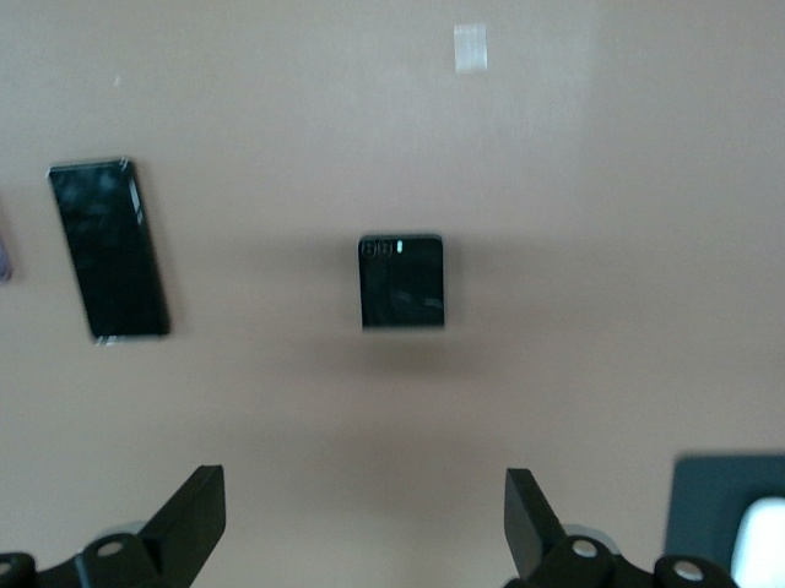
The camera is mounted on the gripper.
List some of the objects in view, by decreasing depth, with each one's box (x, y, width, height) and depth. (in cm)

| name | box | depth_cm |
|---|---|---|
| black smartphone | [0, 239, 12, 44] | 42.5 |
| black smartphone | [48, 158, 121, 186] | 40.1 |
| black smartphone | [358, 234, 86, 94] | 39.5 |
| white tape piece | [454, 24, 33, 50] | 35.7 |

